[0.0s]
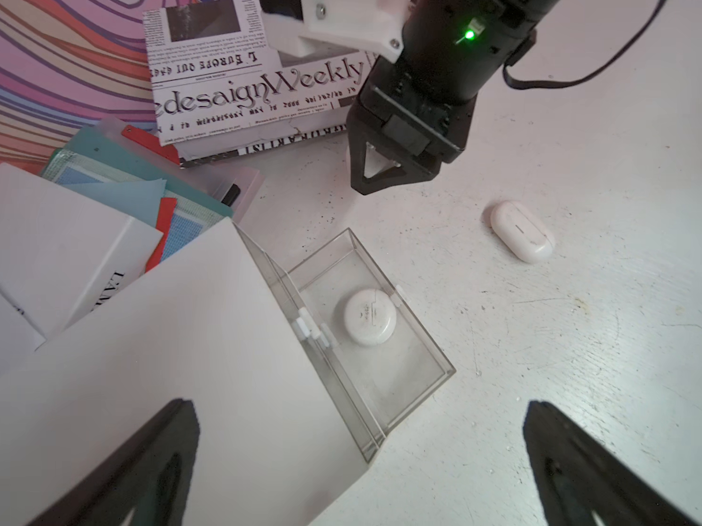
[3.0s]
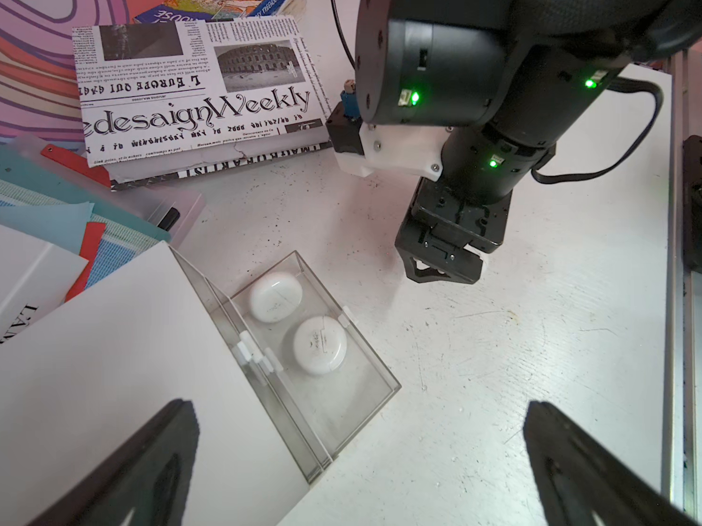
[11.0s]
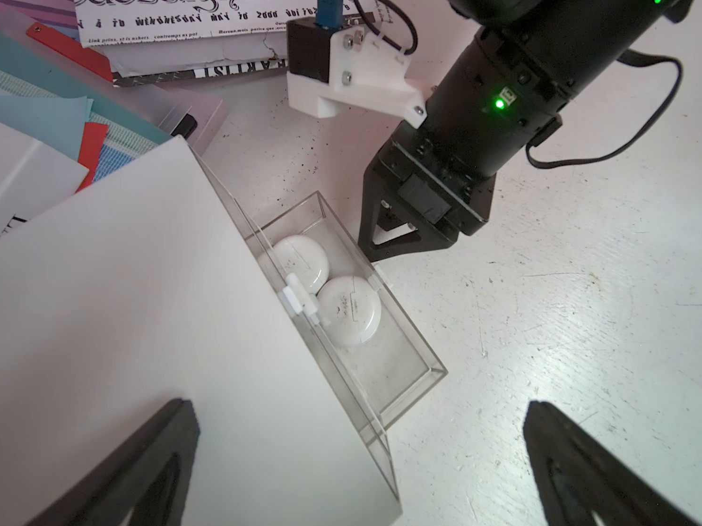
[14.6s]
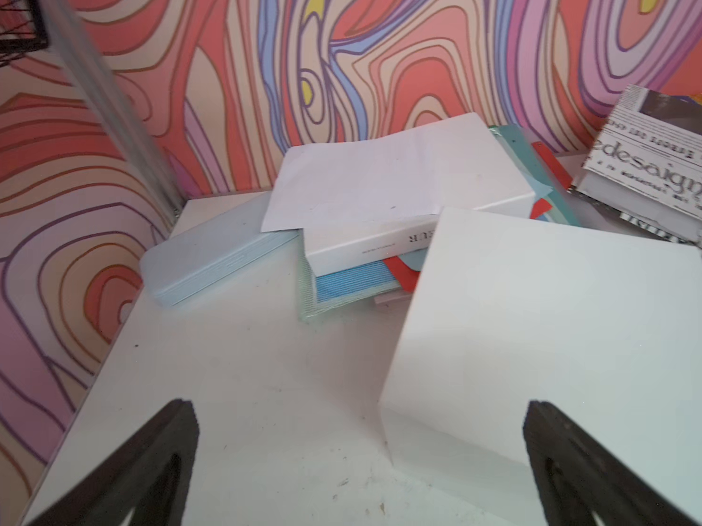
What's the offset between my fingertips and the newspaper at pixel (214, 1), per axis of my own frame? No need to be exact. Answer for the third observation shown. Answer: Left 13 centimeters, up 14 centimeters, forward 26 centimeters
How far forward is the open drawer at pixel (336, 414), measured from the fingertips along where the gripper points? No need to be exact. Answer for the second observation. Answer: Approx. 12 centimeters
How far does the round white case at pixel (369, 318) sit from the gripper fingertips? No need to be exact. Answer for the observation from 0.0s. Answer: Approx. 20 centimeters
